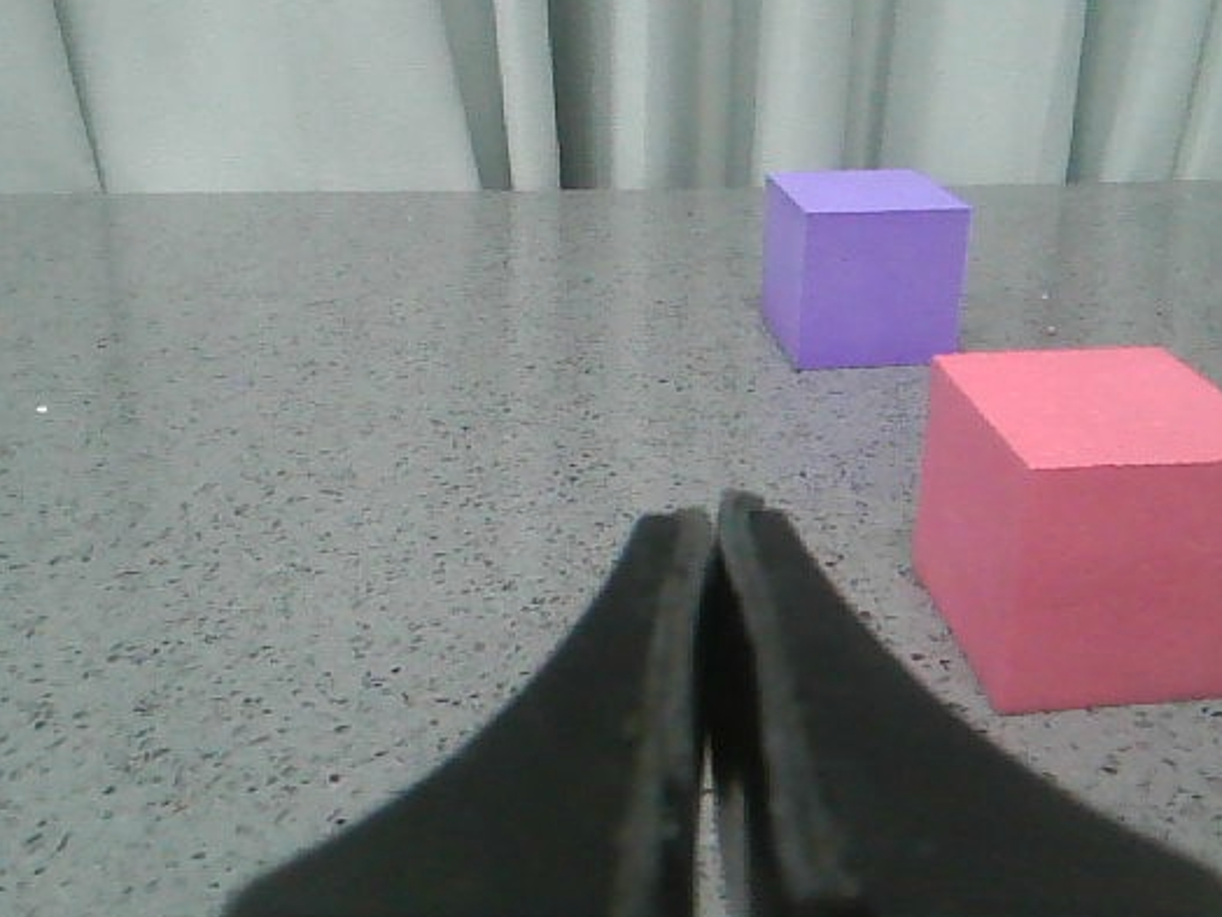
A tool is carried from the purple cube at pixel x=864, y=246 straight over to the pink-red block at pixel x=1108, y=523. Does it head right or left in the picture? right
Looking from the camera, on which side of the purple cube at pixel x=864, y=246 would you fail to find the pink-red block at pixel x=1108, y=523, left or right? left
Would the purple cube at pixel x=864, y=246 need a longer hook than the pink-red block at pixel x=1108, y=523 to pull it in to the camera? yes
If the robot collected items in top-down order as shown in the photo, which of the purple cube at pixel x=864, y=246 or the pink-red block at pixel x=1108, y=523 would be collected earlier? the purple cube
If the camera moved only as far as the pink-red block at pixel x=1108, y=523 is away, would it still fall short of the purple cube at pixel x=864, y=246? yes
